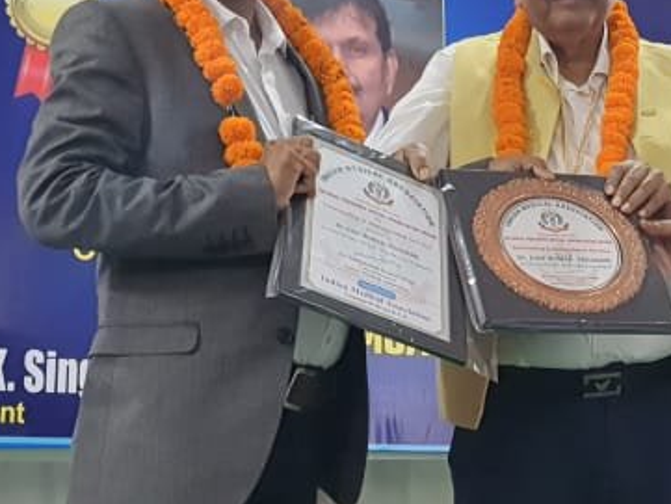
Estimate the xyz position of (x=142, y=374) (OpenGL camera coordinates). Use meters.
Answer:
(-0.23, -0.14, -1.53)

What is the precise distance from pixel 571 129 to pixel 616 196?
0.78 feet

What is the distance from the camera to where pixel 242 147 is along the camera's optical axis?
1.62 meters

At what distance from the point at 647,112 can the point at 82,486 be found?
39.4 inches

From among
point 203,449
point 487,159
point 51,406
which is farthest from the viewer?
point 51,406

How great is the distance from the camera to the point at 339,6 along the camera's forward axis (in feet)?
11.8

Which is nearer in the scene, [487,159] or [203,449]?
[203,449]

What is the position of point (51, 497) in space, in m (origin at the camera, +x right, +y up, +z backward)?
(-0.76, -0.66, -3.52)

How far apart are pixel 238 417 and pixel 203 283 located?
17 cm

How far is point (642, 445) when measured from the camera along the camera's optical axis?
1.72 m

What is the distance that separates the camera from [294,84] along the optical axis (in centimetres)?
186

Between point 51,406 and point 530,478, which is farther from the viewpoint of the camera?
point 51,406

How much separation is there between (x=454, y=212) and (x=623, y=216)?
0.81 ft

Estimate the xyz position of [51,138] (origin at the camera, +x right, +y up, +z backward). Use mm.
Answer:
(-341, 138, -1577)

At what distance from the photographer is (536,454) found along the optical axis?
174 centimetres

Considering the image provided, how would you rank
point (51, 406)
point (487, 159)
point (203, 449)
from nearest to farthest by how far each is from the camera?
1. point (203, 449)
2. point (487, 159)
3. point (51, 406)

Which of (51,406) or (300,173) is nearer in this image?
(300,173)

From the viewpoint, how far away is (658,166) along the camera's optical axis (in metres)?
1.91

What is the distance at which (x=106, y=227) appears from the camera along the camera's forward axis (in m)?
1.50

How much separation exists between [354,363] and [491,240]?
0.25 m

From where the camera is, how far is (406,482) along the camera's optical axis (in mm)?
3830

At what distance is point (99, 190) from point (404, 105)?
681 millimetres

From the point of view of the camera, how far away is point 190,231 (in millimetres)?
1501
